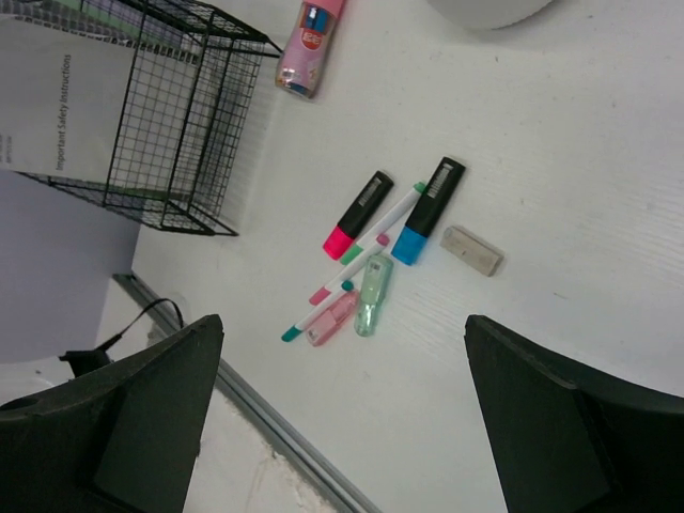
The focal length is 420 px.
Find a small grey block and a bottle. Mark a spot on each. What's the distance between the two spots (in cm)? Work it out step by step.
Small grey block: at (460, 241), depth ≈ 37.0 cm
Bottle: at (302, 61), depth ≈ 46.5 cm
Difference across the image ≈ 25.2 cm
Depth difference = 46.5 − 37.0 = 9.5 cm
Distance = √(difference across the image² + depth difference²) = √(25.2² + 9.5²) = 26.9 cm
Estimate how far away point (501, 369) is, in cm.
11.4
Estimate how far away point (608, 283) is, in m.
0.303
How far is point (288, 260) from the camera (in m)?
0.519
